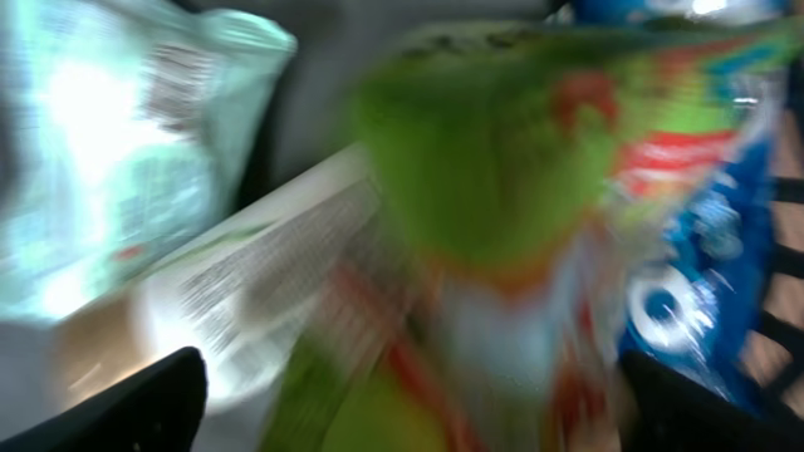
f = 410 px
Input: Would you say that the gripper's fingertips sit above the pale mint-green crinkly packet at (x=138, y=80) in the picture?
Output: No
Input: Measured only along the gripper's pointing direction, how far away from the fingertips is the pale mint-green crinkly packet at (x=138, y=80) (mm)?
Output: 51 mm
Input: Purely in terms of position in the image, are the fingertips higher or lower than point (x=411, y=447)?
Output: Higher
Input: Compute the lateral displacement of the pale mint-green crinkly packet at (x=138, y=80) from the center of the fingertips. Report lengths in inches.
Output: Left: 3 in
